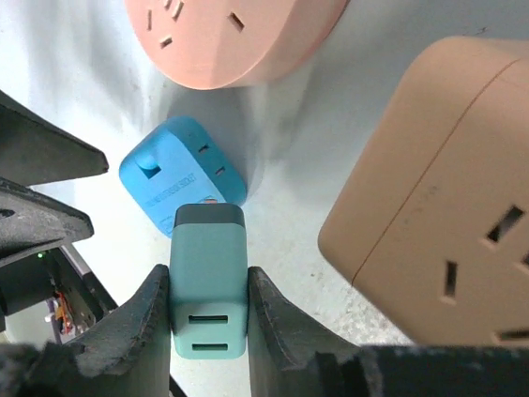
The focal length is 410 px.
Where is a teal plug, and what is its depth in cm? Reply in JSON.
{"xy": [207, 300], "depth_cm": 12.4}
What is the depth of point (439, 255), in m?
0.076
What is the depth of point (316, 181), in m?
0.168
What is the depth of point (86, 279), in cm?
40.6
